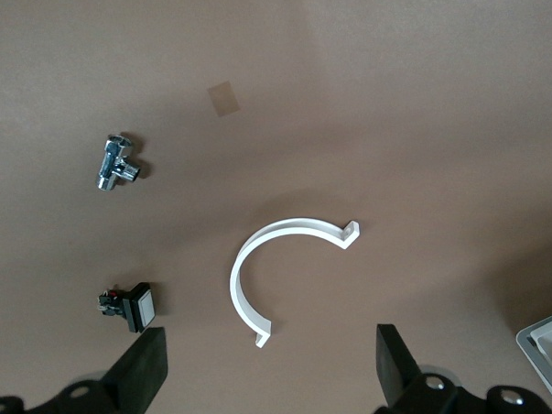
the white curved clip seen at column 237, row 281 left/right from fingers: left 0.059 m
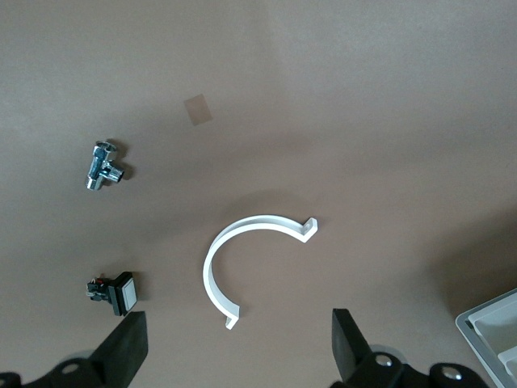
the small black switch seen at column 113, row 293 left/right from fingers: left 0.183 m
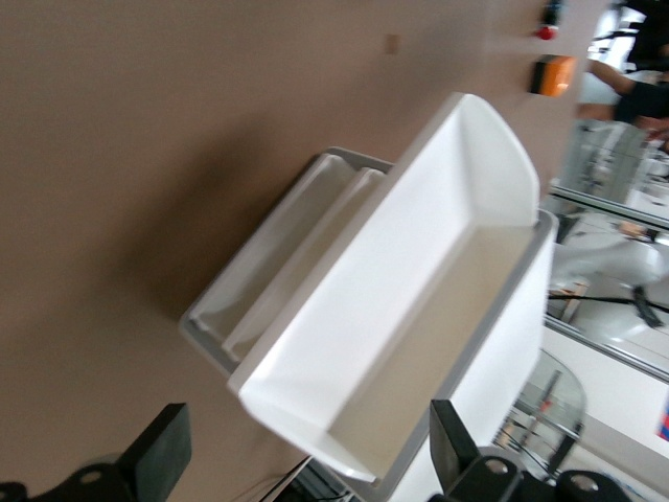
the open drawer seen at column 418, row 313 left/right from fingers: right 0.086 m
